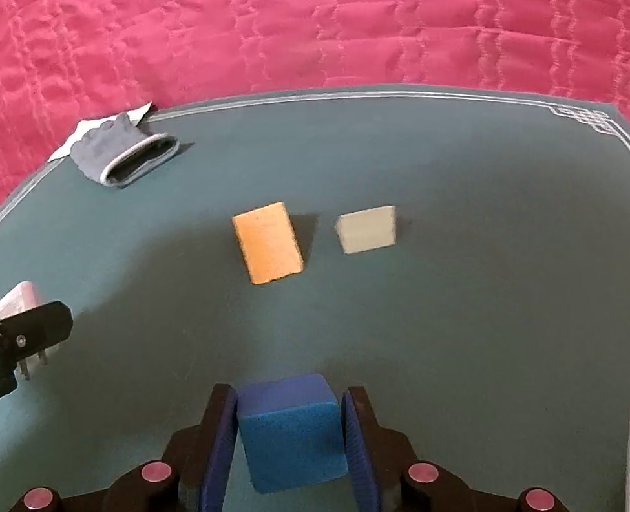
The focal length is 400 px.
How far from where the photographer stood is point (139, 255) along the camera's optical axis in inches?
10.22

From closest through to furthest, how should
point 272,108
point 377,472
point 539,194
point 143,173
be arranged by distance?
point 377,472, point 539,194, point 143,173, point 272,108

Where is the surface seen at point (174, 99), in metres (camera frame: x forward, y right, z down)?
(0.514, -0.195, -0.228)

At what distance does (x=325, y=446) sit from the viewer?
0.106 meters

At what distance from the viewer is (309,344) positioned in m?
0.185

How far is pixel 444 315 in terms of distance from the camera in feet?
0.617

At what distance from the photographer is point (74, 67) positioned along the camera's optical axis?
0.491m

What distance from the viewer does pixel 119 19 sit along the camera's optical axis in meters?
0.443

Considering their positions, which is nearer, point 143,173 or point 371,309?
point 371,309

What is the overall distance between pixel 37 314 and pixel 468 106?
1.374 ft

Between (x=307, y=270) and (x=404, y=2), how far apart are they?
371 mm

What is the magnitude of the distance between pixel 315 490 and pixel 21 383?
185 mm

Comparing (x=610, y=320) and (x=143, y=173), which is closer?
(x=610, y=320)

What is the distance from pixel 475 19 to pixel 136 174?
0.419 meters

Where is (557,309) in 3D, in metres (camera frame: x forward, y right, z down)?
(0.180, 0.128, 0.025)

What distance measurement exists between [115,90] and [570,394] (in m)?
0.636

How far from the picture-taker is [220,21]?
440 mm

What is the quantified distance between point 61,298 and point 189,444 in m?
0.215

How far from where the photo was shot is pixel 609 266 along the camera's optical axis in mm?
196

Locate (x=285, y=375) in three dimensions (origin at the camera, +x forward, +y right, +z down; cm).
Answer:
(17.3, -1.3, 5.4)

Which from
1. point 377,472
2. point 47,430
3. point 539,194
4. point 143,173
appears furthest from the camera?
point 143,173

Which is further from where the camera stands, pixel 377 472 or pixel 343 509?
pixel 343 509

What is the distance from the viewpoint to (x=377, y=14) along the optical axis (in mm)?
412
